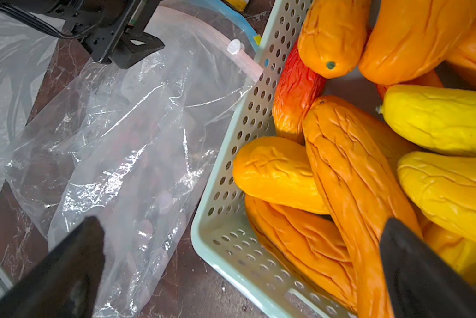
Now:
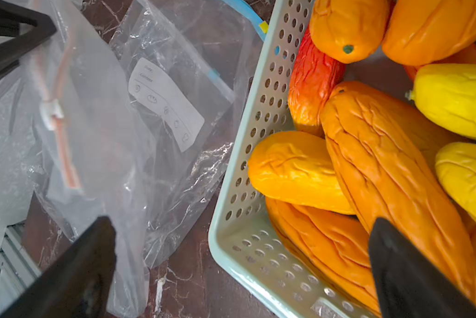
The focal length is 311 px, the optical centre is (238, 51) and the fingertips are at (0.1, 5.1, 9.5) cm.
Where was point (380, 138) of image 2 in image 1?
[353, 144]
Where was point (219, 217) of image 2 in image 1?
[202, 212]
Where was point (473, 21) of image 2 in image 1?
[433, 51]
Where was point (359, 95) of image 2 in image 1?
[337, 106]
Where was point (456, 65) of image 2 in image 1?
[418, 86]
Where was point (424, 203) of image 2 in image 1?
[386, 200]
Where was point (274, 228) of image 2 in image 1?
[251, 226]
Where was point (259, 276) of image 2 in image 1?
[238, 269]
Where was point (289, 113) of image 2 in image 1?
[273, 120]
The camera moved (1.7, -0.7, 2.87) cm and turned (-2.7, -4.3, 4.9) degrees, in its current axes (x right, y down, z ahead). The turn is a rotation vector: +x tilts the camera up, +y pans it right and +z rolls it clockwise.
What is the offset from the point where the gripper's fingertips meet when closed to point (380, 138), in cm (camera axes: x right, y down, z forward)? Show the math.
Match in image 1: (353, 144)
Lens distortion: small, but non-square pixels can throw off triangulation
Depth ≈ 20.3 cm
Right of the camera ≈ 9.3 cm
Down from the camera ≈ 5.3 cm
Offset = (right, down, depth) − fingertips = (9.3, 5.3, 20.3) − (0.1, 5.1, 9.5) = (9.2, 0.2, 10.8) cm
Between the fingers? no
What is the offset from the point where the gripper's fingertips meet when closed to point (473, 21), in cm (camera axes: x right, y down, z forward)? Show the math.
Match in image 1: (433, 51)
Lens distortion: small
Corrected for the turn = (433, 51) rotated by (2.7, 4.3, -4.9) degrees = (466, 17)
Parallax in x = 466 − 473 = -7 px, too small to triangulate
Depth ≈ 19.1 cm
Right of the camera ≈ 14.5 cm
Down from the camera ≈ -1.7 cm
Offset = (right, down, depth) − fingertips = (14.5, -1.7, 19.1) − (0.1, 5.1, 9.5) = (14.4, -6.8, 9.6) cm
Between the fingers? no
